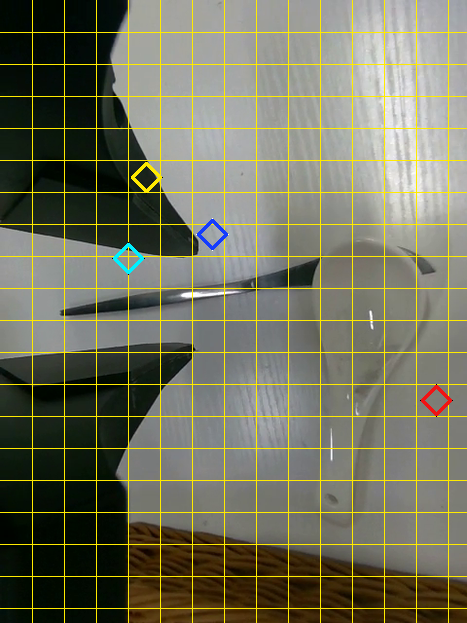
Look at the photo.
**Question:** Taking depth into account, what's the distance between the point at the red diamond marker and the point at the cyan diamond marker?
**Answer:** It's about 172 mm.

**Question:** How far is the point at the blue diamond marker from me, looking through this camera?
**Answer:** Around 195 mm.

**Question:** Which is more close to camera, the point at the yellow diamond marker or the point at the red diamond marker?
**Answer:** The point at the yellow diamond marker.

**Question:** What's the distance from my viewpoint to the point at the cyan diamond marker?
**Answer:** It's about 222 mm away.

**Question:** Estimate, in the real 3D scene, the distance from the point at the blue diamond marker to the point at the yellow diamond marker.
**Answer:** approx 103 mm

